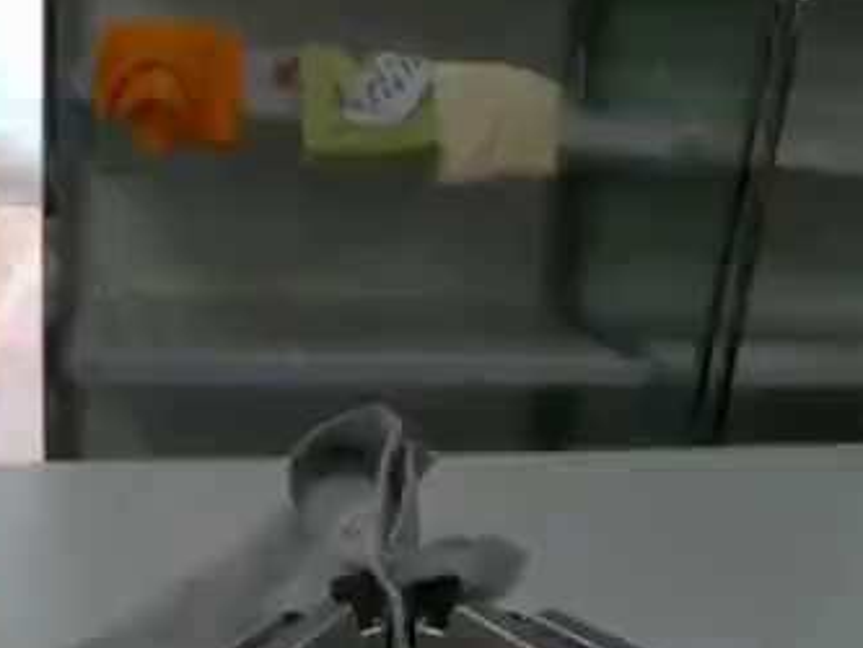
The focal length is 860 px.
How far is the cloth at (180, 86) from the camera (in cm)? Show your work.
Real size ≈ 18.0 cm
Edge pixels: (97, 86), (242, 86)
Size in pixels = 242 − 97 = 145 px
Distance = focal length × real size ÷ size in pixels = 860 × 18.0 ÷ 145 = 106.8 cm
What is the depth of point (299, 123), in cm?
114.4
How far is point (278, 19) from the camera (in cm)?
148.3
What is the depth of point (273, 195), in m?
1.528
